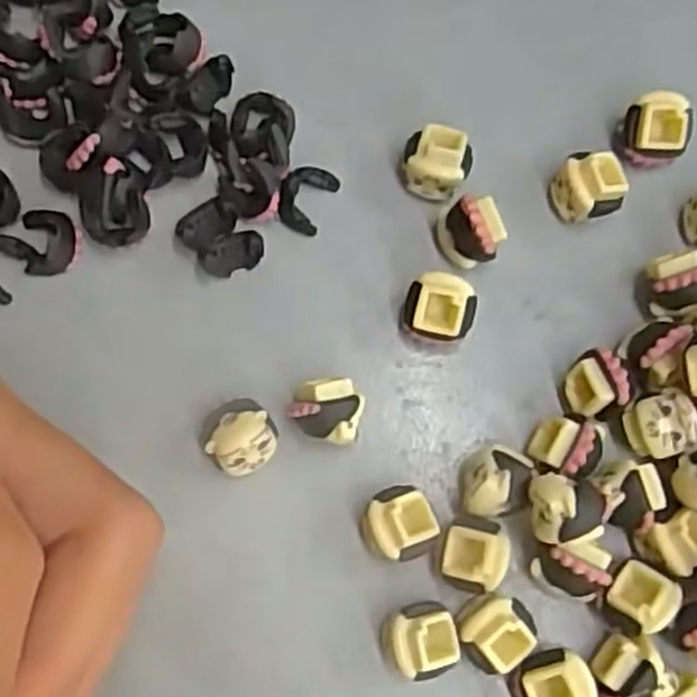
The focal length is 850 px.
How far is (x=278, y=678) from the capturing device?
0.185m

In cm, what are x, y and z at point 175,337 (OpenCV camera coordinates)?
(-4.1, -0.3, 20.5)

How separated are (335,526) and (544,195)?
0.097m

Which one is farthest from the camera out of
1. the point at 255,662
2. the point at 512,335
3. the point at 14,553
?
the point at 512,335

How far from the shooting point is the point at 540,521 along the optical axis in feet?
0.582

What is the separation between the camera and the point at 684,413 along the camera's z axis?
7.37 inches

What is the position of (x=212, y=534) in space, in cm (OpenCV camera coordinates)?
(-3.1, 4.3, 19.2)

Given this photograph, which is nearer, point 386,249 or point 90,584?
point 90,584

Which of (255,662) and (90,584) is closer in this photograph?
(90,584)

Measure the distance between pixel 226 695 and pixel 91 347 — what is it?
0.286ft

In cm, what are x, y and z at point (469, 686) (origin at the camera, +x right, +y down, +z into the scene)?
(2.7, 7.6, 18.7)

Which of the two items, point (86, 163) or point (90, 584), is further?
point (86, 163)

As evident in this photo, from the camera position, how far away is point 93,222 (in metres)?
0.203

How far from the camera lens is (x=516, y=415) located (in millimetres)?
201

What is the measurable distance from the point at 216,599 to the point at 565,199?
12.6 cm

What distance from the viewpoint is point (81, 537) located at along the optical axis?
0.140 m

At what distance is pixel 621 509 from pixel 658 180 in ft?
0.283

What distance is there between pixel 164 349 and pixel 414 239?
6.6cm

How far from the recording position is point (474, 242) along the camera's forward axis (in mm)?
198

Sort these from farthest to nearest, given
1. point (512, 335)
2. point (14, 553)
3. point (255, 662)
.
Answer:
point (512, 335) → point (255, 662) → point (14, 553)

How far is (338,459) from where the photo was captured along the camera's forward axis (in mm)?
198

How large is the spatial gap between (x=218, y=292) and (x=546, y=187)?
0.085 metres

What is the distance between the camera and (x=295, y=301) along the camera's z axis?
20.7 centimetres
